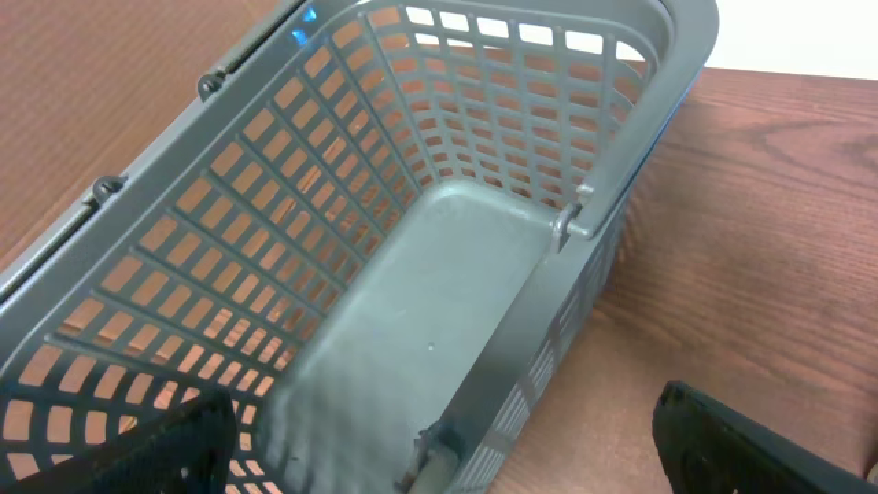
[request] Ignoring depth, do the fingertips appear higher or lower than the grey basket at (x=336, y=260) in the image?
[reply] lower
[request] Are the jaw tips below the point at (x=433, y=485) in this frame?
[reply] no
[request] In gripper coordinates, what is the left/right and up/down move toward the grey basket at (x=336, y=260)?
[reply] left 111 mm / down 143 mm
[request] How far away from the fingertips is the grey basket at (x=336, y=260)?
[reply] 386 mm
